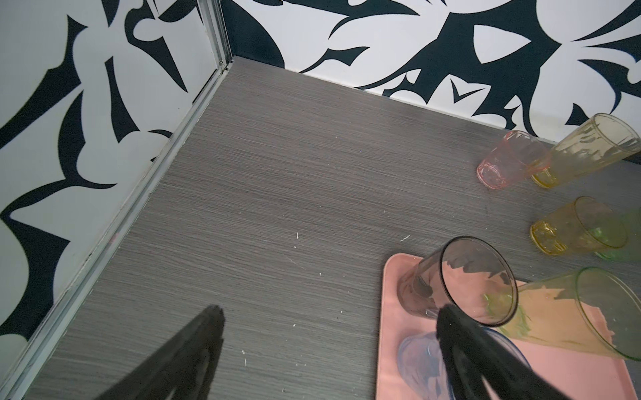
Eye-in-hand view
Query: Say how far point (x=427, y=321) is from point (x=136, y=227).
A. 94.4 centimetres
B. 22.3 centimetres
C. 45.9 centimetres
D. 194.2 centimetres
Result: C
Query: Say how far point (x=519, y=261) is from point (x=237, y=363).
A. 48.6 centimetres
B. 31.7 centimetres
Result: A
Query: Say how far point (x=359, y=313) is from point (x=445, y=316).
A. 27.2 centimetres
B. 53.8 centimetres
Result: A
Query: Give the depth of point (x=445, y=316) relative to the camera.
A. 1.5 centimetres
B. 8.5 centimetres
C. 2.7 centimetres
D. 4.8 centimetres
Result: B
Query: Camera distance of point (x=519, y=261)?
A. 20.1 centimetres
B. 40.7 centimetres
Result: B
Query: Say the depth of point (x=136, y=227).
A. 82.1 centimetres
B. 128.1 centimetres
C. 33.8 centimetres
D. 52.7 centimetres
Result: C
